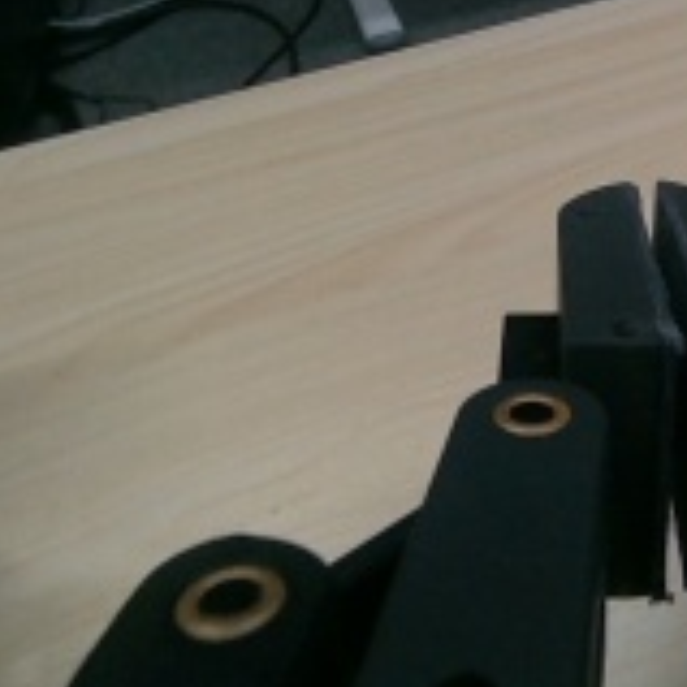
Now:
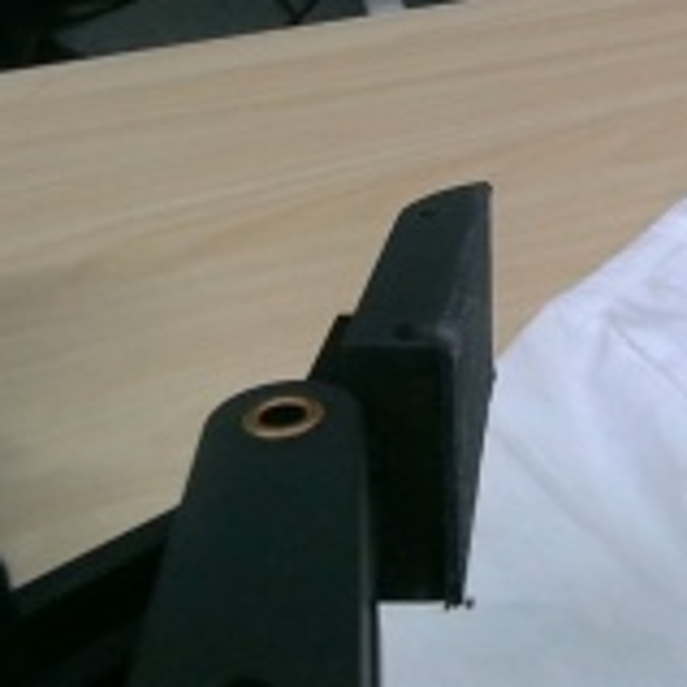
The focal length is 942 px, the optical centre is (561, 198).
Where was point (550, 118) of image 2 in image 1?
[538, 160]
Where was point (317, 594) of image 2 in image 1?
on the gripper
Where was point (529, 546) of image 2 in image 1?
hidden
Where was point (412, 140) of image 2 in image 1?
[398, 195]
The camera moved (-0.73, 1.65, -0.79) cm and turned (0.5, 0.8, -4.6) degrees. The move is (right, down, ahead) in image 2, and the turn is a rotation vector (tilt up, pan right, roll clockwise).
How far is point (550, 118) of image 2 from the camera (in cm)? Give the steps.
In image 1: (538, 160)
Lens distortion: small
Corrected for the turn = (538, 160) rotated by (-0.5, -0.8, 4.6) degrees = (528, 166)
Disparity in y = 166 - 118 = 48 px
Pixels from centre = 166 - 198 = -32 px
Depth = (focal length · move down - pixels from centre · move ahead) / disparity = (942 · 1.65 - (-32) · (-0.79)) / 48 = (1554.3 - 25.28) / 48 = 1529.02 / 48 = 31.9 cm
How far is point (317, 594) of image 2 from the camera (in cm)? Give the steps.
In image 1: it moves with the camera, so can't triangulate
Depth ≈ 5.1 cm
